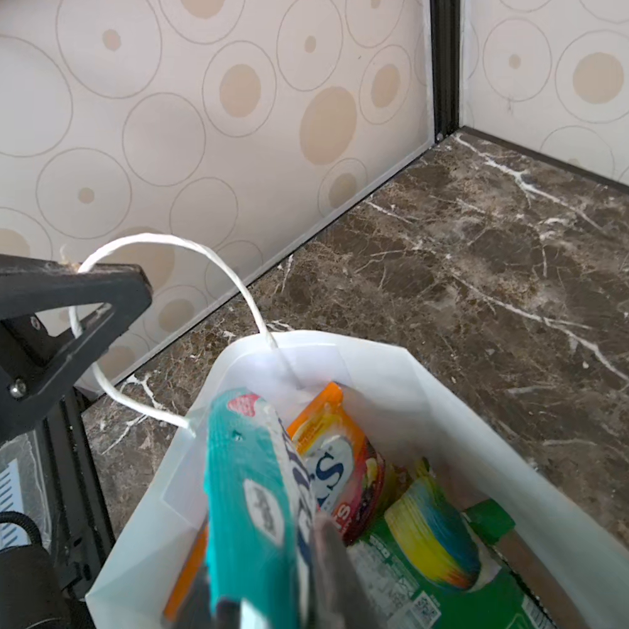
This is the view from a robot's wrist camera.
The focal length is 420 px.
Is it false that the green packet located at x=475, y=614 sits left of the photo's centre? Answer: yes
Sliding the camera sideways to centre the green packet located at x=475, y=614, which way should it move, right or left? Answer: right
